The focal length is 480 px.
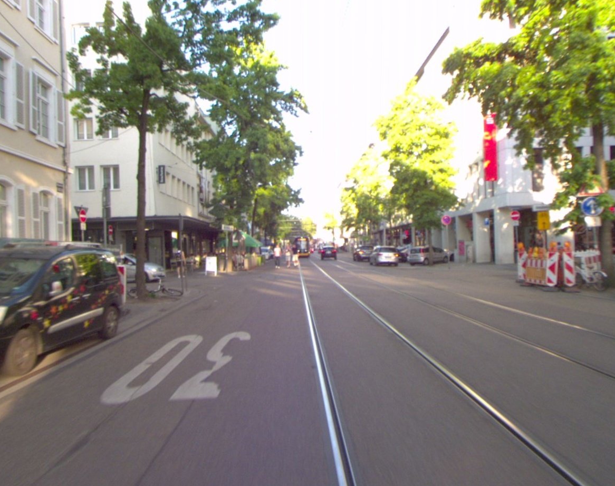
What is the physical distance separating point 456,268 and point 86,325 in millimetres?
27608

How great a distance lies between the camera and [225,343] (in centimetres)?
847

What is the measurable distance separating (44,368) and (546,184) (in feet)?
102

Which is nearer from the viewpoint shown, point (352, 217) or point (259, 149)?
point (259, 149)

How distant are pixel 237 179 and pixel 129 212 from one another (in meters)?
7.87

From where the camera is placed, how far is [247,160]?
3198cm

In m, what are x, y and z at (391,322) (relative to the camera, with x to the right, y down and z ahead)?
(1.77, 1.73, 10.39)

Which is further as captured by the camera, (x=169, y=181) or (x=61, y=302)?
(x=169, y=181)

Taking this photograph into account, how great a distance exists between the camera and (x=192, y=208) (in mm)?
41340

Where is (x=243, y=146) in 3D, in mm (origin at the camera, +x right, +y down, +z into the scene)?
(-4602, -6743, 33890)

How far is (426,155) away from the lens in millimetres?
36237

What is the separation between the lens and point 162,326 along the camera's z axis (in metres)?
11.0

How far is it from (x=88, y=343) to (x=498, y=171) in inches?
1156

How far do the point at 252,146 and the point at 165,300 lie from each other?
2026cm

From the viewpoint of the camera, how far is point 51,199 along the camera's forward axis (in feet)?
59.1

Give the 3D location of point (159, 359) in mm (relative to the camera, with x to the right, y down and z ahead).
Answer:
(-2393, 1860, 7589)

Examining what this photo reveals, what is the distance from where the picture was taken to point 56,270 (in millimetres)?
7434

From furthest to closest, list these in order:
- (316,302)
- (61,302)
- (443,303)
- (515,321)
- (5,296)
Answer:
(316,302), (443,303), (515,321), (5,296), (61,302)

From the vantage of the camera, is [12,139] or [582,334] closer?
[582,334]

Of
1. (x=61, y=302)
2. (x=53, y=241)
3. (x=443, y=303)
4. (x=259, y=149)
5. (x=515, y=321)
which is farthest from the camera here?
(x=259, y=149)

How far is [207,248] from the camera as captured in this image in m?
48.8

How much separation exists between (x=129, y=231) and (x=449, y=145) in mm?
23803

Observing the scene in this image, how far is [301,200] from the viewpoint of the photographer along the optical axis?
67.7 meters
